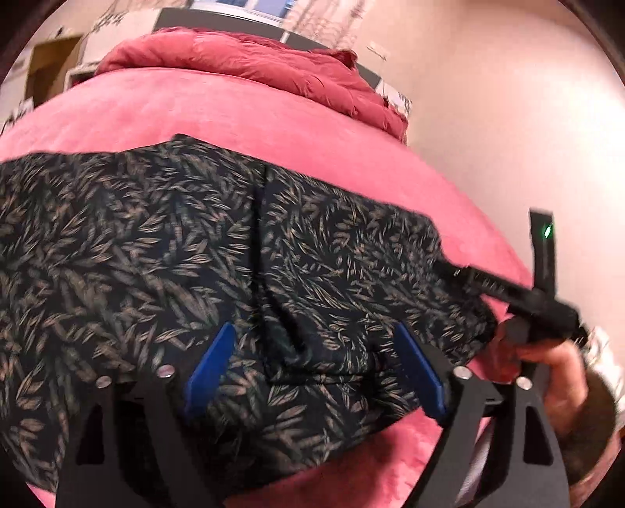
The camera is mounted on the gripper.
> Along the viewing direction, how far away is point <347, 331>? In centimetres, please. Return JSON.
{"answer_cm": 13.1}
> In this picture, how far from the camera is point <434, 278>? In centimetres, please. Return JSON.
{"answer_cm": 22.1}
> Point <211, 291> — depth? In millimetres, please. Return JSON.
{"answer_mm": 114}
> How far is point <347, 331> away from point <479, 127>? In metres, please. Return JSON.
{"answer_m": 2.196}
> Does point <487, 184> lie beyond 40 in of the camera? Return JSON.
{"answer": true}
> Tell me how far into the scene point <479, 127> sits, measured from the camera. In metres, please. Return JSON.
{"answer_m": 1.403}
